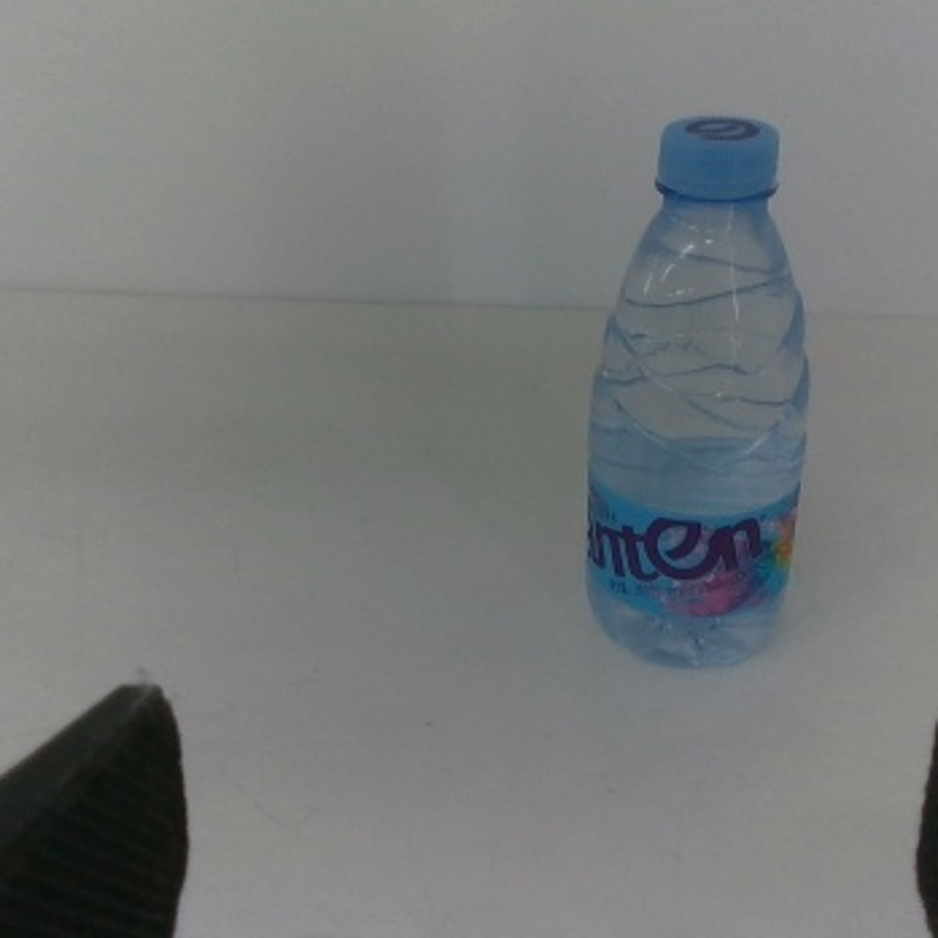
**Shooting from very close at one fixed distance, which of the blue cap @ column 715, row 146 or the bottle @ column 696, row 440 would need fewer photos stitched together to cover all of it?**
the blue cap

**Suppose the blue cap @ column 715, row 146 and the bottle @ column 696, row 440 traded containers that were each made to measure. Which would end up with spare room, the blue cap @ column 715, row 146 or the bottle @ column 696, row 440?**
the blue cap

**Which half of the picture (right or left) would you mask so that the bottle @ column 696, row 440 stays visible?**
left

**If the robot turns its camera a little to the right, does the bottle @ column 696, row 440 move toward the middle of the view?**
yes

